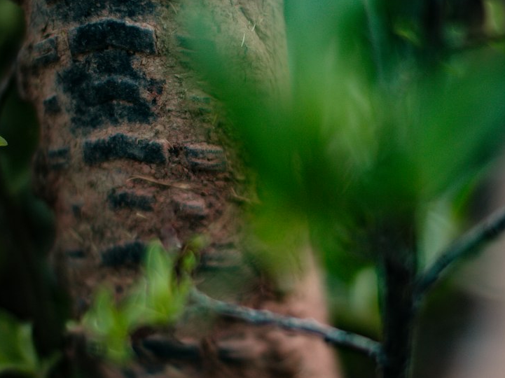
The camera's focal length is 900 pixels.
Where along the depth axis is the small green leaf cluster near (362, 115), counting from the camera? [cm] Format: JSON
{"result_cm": 20.5}
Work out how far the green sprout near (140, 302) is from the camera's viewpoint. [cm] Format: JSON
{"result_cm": 26.4}
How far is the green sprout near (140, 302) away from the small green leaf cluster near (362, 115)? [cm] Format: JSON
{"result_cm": 9.8}
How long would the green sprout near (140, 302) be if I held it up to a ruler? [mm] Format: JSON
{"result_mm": 44}
